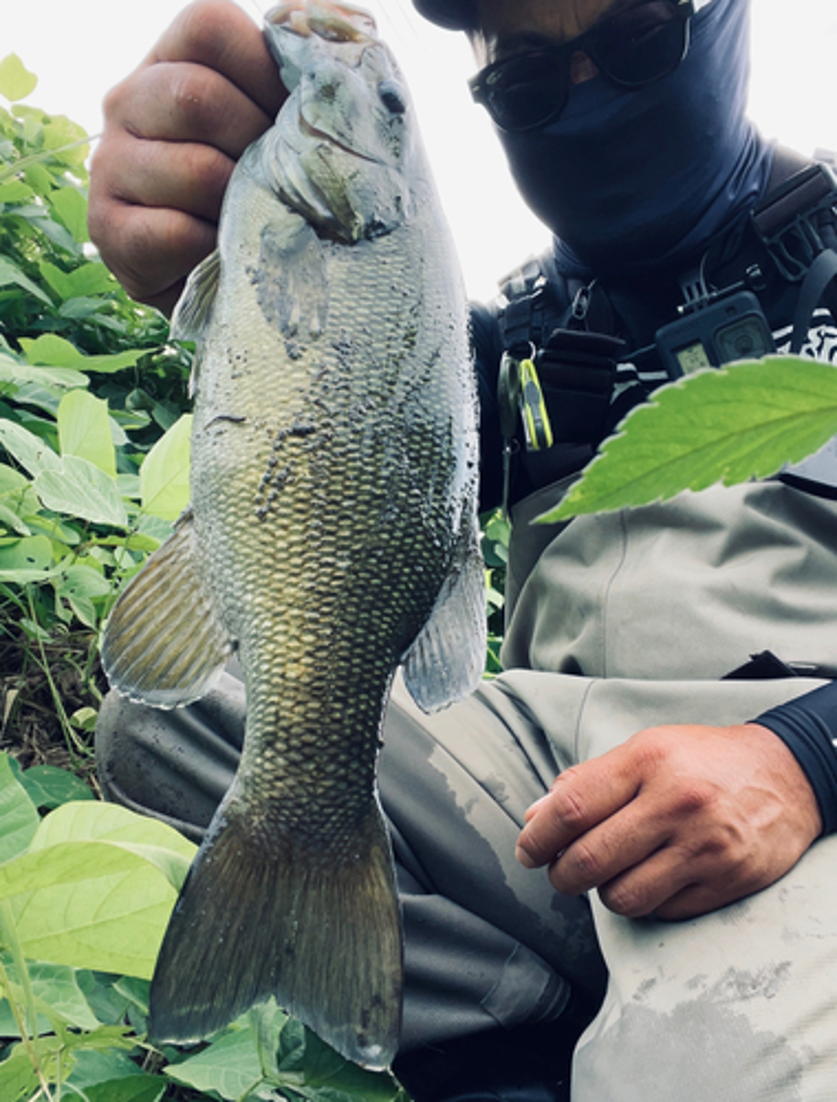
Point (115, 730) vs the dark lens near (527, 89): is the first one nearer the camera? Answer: yes
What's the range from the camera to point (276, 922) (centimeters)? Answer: 34.2 cm
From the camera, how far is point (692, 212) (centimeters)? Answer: 62.7 cm
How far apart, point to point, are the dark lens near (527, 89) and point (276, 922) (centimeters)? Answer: 48.1 cm
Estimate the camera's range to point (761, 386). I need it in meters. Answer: 0.184 m
